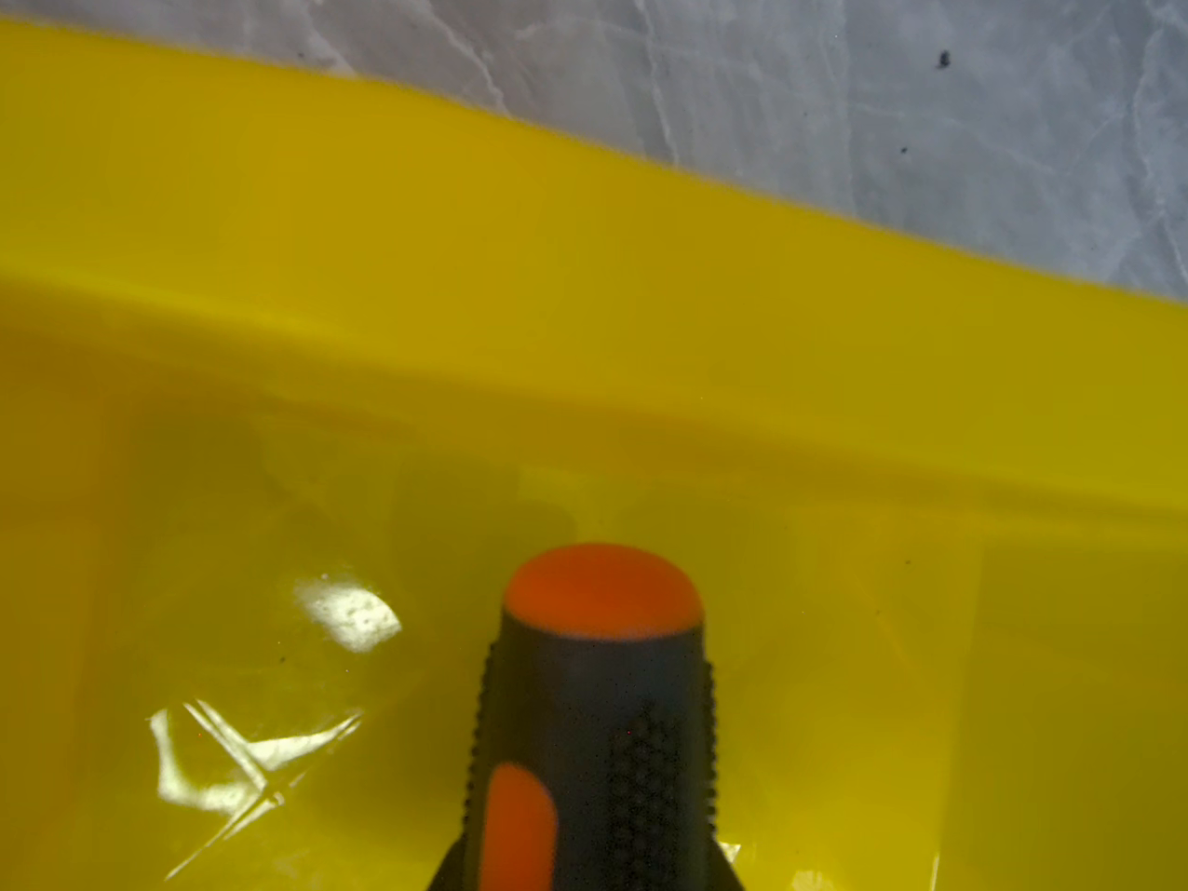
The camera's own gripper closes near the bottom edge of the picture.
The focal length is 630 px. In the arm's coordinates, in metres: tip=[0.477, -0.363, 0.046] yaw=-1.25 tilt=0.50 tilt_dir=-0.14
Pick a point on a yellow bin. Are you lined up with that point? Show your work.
Yellow bin: at (69, 855)
Where the gripper would land: (593, 871)
Offset right in the picture ≈ -0.080 m
Offset up in the picture ≈ 0.001 m
Picture right, in the arm's axes = (cos(yaw), sin(yaw)) = (cos(-1.25), sin(-1.25)) = (0.315, -0.949)
Picture up, in the arm's axes = (-sin(yaw), cos(yaw)) = (0.949, 0.315)
Move = offset right × picture right + offset up × picture up = -0.080 × (0.315, -0.949) + 0.001 × (0.949, 0.315) = (-0.024, 0.076) m
New position = tip + move = (0.477, -0.363) + (-0.024, 0.076) = (0.453, -0.287) m
Distance to move = √((-0.024)² + 0.076²) = 0.080 m
Lined up (within 0.02 m)? 0.080 ≥ 0.02, so no
